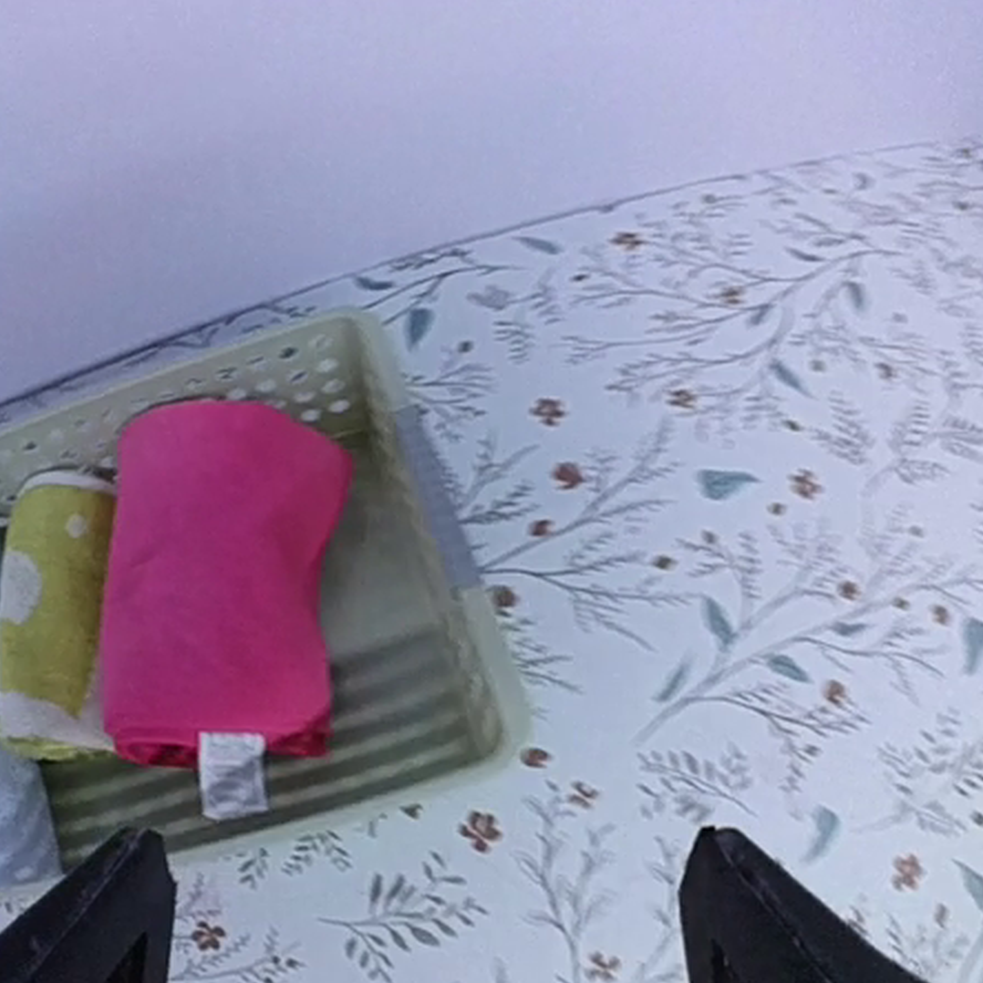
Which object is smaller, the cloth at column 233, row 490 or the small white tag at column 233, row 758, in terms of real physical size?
the small white tag
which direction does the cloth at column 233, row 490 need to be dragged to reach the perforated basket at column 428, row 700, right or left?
right
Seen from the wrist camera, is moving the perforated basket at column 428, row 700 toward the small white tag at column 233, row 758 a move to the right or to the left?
left
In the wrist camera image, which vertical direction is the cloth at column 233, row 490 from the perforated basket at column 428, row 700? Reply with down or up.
up
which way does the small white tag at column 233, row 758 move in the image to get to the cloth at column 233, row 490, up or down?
up
